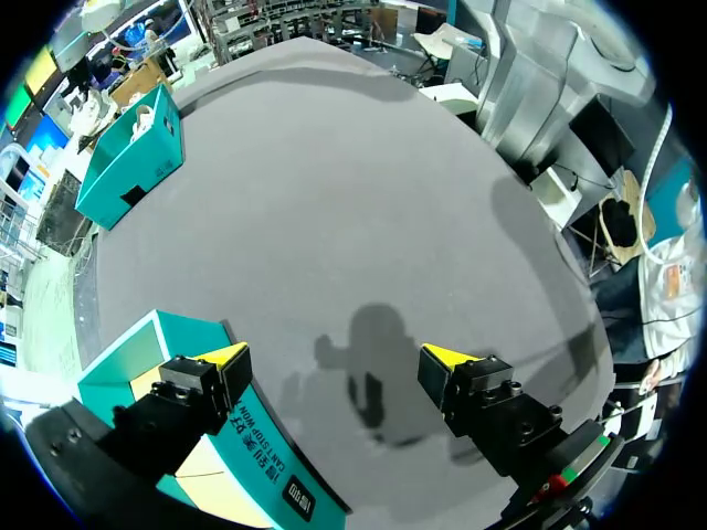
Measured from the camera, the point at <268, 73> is 21.0 inches away.
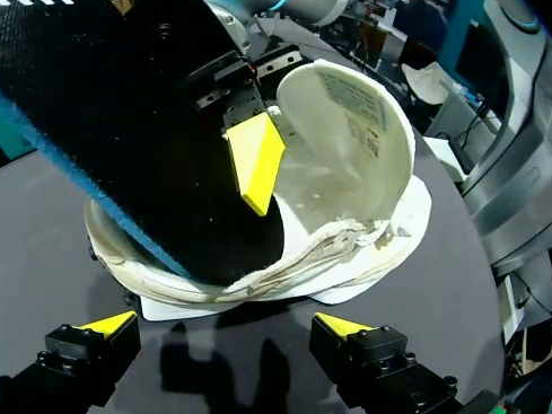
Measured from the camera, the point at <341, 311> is 7.4 inches away.
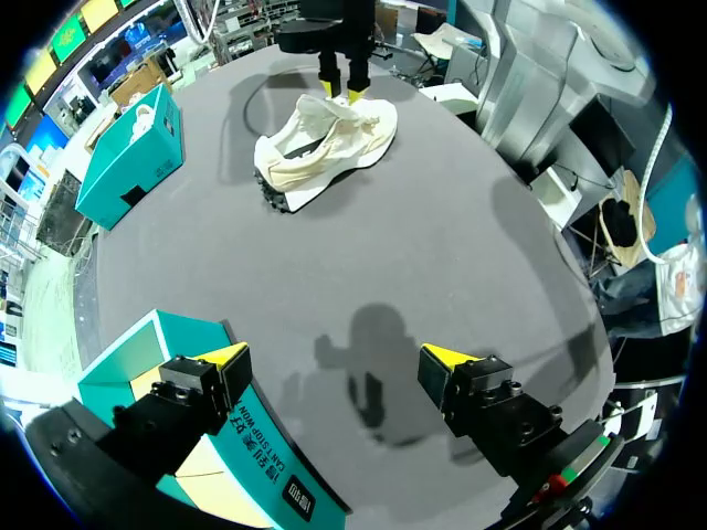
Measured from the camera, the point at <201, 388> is 2.2 inches away.
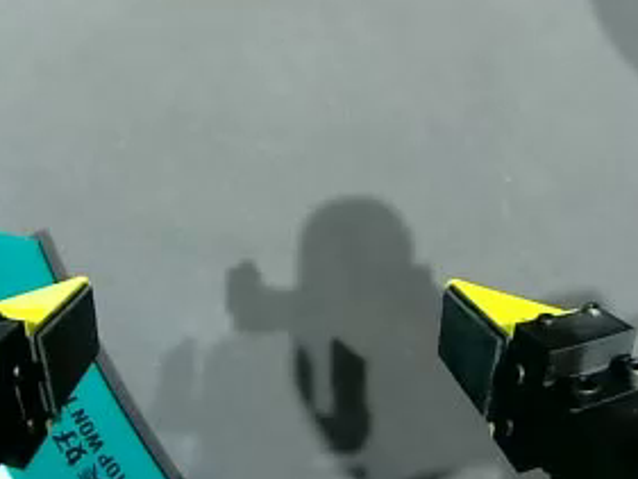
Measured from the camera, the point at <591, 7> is 12.8 inches away.
